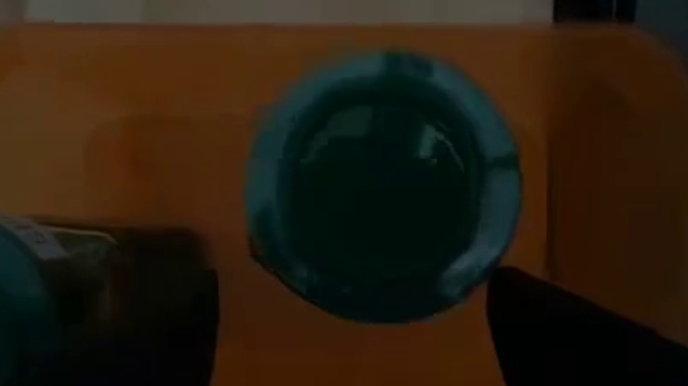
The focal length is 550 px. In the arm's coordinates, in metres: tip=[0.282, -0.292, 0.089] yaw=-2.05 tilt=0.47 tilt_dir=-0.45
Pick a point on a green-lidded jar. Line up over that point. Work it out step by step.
Green-lidded jar: pixel (381, 193)
Going straight down, the gripper lands at: (355, 294)
Error right in the picture: about 0.003 m
Error up in the picture: about 0.017 m
Picture right, in the arm's axes = (cos(yaw), sin(yaw)) = (cos(-2.05), sin(-2.05)) = (-0.461, -0.887)
Picture up, in the arm's axes = (-sin(yaw), cos(yaw)) = (0.887, -0.461)
Move = error right * picture right + error up * picture up = 0.003 * (-0.461, -0.887) + 0.017 * (0.887, -0.461) = (0.014, -0.010) m
Goal = tip + move = (0.282, -0.292) + (0.014, -0.010) = (0.296, -0.302) m
Length of the move = sqrt(0.014^2 + (-0.010)^2) = 0.017 m
Lined up before moving (within 0.02 m)? 0.017 < 0.02, so yes
